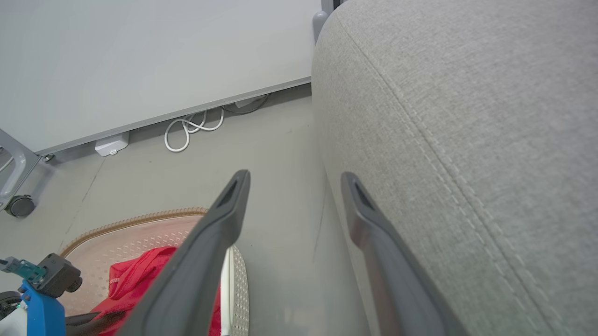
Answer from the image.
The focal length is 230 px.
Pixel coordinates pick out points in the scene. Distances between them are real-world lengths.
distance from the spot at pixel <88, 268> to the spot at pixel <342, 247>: 0.44 m
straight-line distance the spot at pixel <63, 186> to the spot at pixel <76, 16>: 0.50 m
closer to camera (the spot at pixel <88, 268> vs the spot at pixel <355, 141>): The spot at pixel <355, 141>
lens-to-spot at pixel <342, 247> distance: 0.43 m
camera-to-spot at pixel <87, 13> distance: 0.46 m
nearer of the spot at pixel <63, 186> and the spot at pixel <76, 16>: The spot at pixel <76, 16>
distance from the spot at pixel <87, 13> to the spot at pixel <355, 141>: 0.64 m
